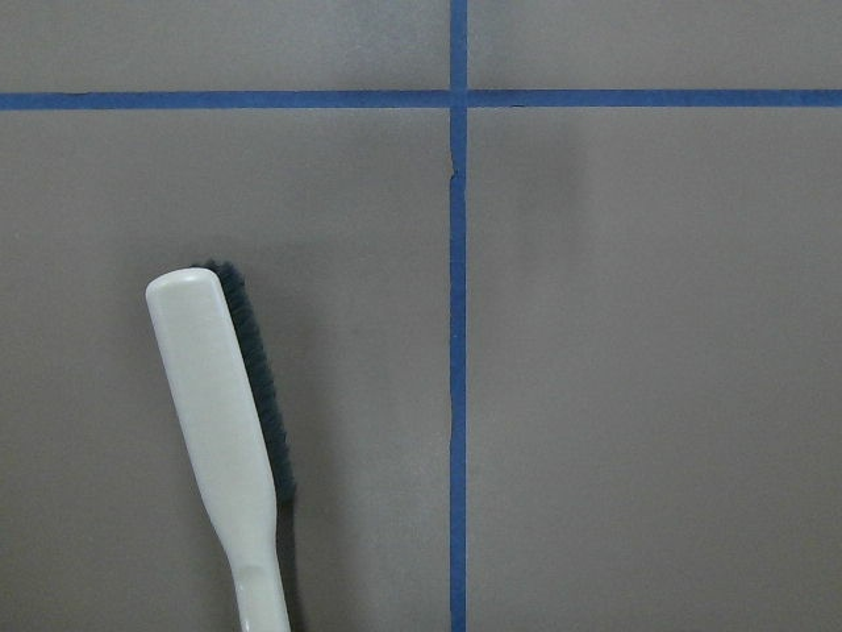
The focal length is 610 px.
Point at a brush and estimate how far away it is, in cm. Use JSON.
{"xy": [200, 308], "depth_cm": 32.0}
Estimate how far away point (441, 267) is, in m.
0.36
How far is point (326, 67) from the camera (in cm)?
35.4
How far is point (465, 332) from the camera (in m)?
0.37
